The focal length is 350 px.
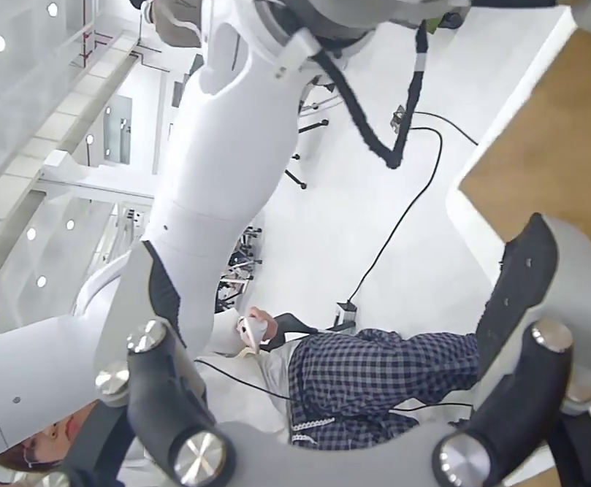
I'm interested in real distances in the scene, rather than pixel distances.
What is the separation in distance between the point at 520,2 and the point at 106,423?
0.162 meters

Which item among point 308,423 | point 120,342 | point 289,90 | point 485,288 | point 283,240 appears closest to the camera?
point 120,342

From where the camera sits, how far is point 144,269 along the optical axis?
108 mm

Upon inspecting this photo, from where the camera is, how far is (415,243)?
1423 mm

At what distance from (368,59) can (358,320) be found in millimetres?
1677

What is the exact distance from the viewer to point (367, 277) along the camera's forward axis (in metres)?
1.756

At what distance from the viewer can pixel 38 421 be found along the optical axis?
0.297 meters

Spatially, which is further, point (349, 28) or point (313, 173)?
point (313, 173)

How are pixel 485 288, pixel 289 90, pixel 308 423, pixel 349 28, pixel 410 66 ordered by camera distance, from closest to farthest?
pixel 349 28, pixel 289 90, pixel 308 423, pixel 485 288, pixel 410 66

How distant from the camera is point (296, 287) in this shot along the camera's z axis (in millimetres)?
2714

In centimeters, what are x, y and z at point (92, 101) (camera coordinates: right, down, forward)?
(-290.8, -202.6, 516.8)

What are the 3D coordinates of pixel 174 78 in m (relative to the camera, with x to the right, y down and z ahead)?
(-1.824, -2.453, 5.279)

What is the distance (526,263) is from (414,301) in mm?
1381

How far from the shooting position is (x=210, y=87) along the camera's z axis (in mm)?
217

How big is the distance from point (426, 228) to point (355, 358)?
0.785m

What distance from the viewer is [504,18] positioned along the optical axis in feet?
3.645

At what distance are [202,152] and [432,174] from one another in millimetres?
1323

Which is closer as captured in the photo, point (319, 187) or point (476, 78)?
point (476, 78)

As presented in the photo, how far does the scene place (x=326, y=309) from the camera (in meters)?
2.135

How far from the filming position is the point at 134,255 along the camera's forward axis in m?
0.113

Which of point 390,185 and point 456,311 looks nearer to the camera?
point 456,311

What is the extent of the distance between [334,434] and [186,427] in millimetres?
837

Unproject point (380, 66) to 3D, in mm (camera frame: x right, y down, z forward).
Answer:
(497, -1075, 2001)
